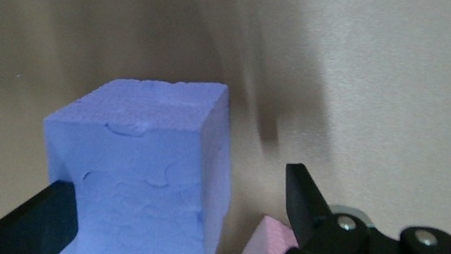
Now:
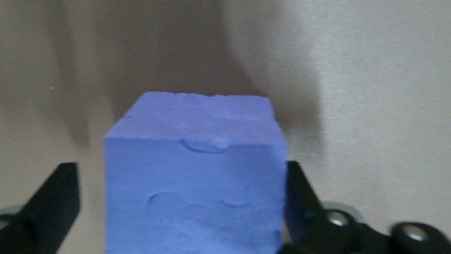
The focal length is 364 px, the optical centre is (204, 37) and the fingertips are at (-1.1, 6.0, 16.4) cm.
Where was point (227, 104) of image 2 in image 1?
[180, 91]
